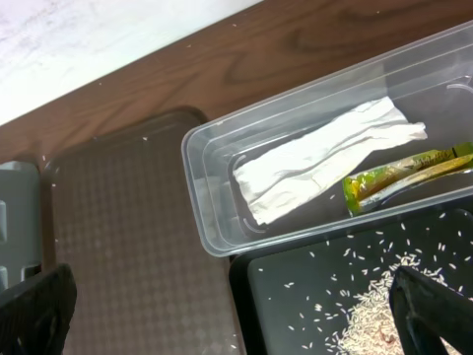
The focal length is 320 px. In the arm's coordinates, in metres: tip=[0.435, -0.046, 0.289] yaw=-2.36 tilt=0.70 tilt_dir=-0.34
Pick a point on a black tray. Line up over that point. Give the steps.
Black tray: pixel (283, 264)
Spot straight below the gripper: (318, 252)
Error right in the image ≈ -0.041 m
Error up in the image ≈ -0.014 m
Image right, in the arm's axes = (cos(yaw), sin(yaw)) = (cos(-2.36), sin(-2.36)) = (-0.710, -0.704)
Image up, in the arm's axes = (-sin(yaw), cos(yaw)) = (0.704, -0.710)
Move = error right × image right + error up × image up = -0.041 × (-0.710, -0.704) + (-0.014) × (0.704, -0.710) = (0.019, 0.039) m
New position = tip + move = (0.435, -0.046) + (0.019, 0.039) = (0.454, -0.007) m
Distance to move = √(0.019² + 0.039²) = 0.043 m
Already lined up (within 0.02 m)? 0.043 ≥ 0.02, so no
